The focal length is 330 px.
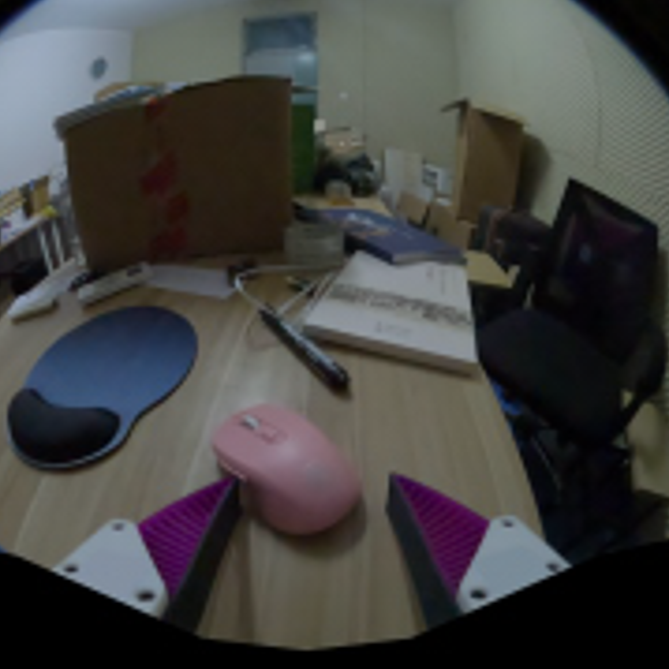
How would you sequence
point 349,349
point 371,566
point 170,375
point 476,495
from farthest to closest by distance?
point 349,349
point 170,375
point 476,495
point 371,566

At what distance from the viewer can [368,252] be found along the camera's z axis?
49.9cm

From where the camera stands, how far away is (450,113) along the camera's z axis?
283.5 centimetres

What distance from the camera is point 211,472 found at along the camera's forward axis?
0.199 meters

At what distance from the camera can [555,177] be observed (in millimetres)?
1380

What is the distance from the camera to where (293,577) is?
0.144 meters

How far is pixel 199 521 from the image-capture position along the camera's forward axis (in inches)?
3.95

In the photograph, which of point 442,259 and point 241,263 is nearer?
point 241,263

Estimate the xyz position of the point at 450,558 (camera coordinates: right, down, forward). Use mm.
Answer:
(38, 68, 78)

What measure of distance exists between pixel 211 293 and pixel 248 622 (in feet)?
1.257

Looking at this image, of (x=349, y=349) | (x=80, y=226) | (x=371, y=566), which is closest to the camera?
(x=371, y=566)

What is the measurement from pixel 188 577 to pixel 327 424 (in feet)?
0.579

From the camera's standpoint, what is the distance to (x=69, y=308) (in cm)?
39.2

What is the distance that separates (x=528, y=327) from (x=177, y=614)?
1080 millimetres

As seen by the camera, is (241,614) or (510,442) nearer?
(241,614)

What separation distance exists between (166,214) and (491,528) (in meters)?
0.576

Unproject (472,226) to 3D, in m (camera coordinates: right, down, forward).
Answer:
(0.828, -0.648, 1.747)

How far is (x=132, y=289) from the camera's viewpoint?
1.423 feet

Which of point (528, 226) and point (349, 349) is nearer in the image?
point (349, 349)

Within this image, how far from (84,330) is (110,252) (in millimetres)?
234

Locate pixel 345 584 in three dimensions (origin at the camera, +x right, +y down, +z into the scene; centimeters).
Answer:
(1.0, 13.8, 14.2)

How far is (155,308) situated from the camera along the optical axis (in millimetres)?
373

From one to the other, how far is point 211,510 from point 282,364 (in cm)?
19.3
